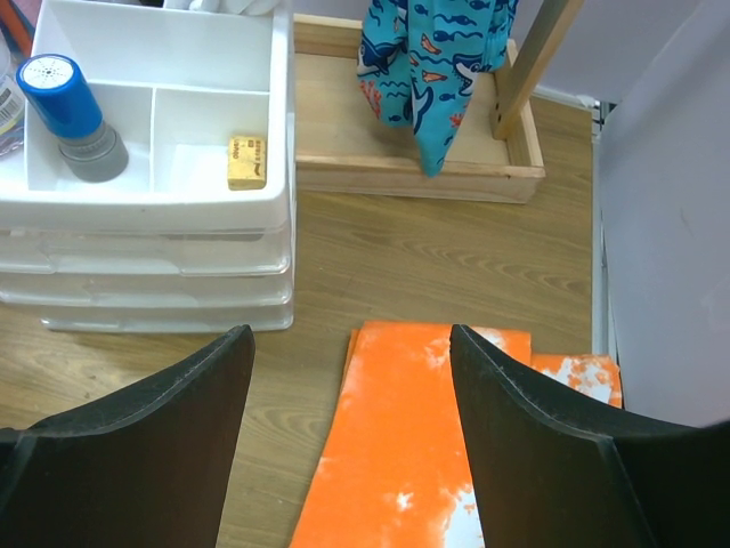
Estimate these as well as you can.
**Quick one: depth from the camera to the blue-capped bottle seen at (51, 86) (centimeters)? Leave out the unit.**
20.8

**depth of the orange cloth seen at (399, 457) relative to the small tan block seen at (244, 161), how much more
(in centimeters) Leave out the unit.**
12.2

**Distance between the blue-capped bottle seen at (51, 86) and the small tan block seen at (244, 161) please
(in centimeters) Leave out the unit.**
9.7

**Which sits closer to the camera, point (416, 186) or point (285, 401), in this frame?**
point (285, 401)

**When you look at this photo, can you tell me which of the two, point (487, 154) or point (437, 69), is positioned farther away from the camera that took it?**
point (487, 154)

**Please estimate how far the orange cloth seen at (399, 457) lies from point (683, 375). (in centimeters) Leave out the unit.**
29.7

